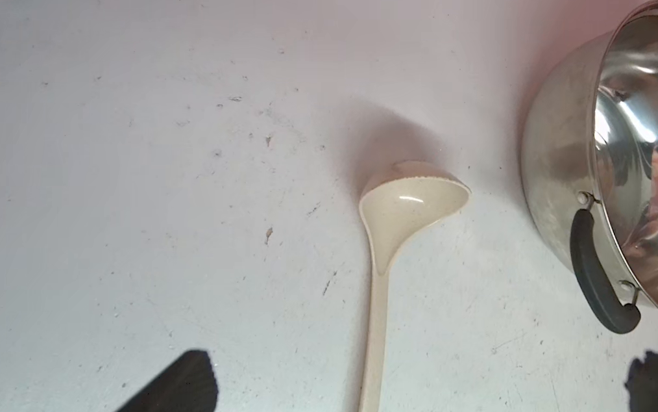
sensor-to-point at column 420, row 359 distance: 36.4cm
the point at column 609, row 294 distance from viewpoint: 26.6cm
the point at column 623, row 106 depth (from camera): 41.6cm
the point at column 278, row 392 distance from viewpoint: 33.5cm
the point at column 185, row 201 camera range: 31.9cm
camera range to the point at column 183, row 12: 31.7cm
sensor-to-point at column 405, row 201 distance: 33.7cm
